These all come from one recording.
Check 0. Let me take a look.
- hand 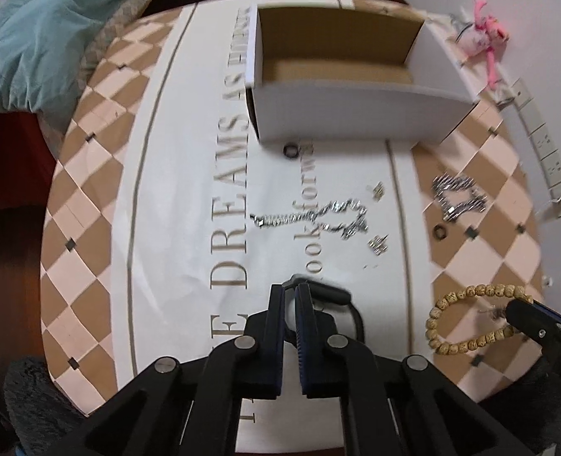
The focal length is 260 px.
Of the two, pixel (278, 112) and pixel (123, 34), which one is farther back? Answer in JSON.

{"result": "pixel (123, 34)"}

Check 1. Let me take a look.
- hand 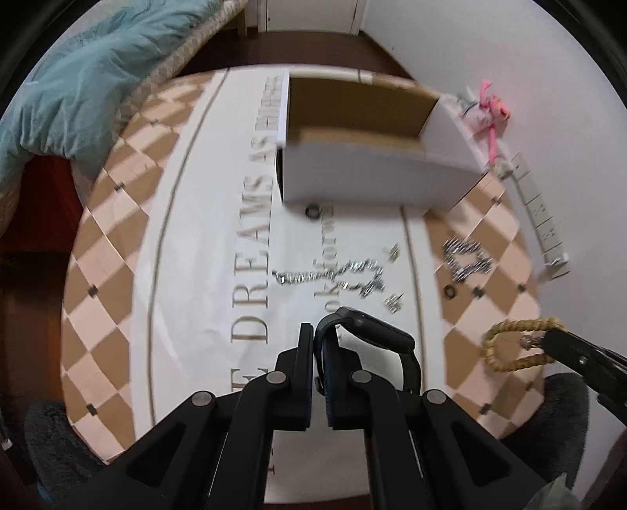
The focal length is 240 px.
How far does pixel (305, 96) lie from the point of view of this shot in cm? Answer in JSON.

{"result_cm": 21.0}

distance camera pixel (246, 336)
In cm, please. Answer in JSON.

{"result_cm": 16.7}

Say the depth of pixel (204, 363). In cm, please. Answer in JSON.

{"result_cm": 15.6}

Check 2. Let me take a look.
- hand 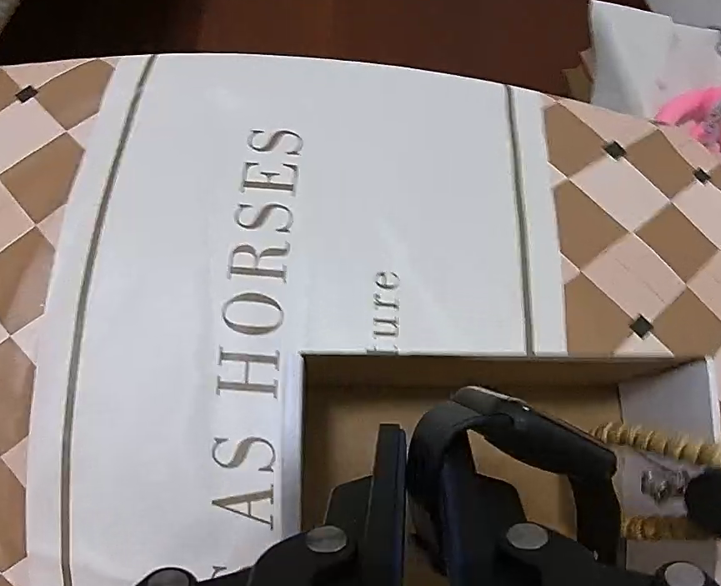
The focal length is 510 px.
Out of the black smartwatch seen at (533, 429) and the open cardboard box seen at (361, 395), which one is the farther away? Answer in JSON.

{"result": "open cardboard box"}

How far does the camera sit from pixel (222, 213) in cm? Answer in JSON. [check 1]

{"result_cm": 19.8}

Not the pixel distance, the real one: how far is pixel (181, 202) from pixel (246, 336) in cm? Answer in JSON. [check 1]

{"result_cm": 14.0}

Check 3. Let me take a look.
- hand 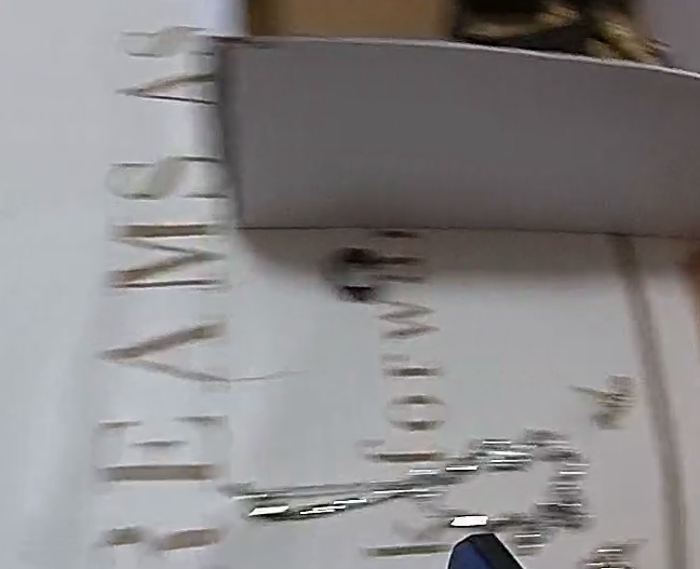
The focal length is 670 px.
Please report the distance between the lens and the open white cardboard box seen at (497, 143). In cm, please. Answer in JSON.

{"result_cm": 15.3}

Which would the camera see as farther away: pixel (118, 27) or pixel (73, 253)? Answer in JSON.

{"result": "pixel (118, 27)"}

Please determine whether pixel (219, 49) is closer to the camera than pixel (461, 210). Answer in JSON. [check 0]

{"result": false}

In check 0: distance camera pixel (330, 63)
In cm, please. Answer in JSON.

{"result_cm": 24.6}

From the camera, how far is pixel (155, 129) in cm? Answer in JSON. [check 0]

{"result_cm": 23.0}

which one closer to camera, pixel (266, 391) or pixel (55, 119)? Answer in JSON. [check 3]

{"result": "pixel (266, 391)"}

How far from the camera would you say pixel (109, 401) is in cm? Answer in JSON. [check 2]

{"result_cm": 21.5}

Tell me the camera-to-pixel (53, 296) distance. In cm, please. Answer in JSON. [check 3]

{"result_cm": 16.2}

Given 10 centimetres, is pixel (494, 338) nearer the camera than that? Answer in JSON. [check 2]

{"result": false}

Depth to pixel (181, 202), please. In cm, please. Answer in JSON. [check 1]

{"result_cm": 19.8}

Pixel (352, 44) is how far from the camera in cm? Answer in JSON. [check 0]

{"result_cm": 23.2}

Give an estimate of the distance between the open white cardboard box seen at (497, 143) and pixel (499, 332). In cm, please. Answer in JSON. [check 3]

{"result_cm": 5.1}

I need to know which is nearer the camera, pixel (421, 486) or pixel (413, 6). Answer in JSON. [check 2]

{"result": "pixel (421, 486)"}

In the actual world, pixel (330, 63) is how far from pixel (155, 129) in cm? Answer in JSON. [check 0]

{"result_cm": 20.6}

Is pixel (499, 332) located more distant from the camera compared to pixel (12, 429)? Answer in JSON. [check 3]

{"result": true}

